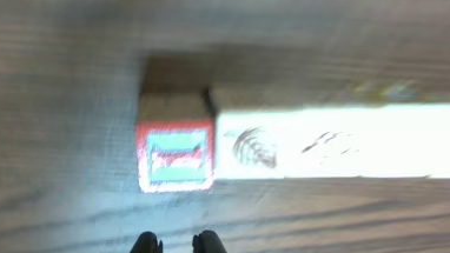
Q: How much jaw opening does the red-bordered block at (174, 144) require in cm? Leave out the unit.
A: 2.8
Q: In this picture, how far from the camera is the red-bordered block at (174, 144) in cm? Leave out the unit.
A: 14.5
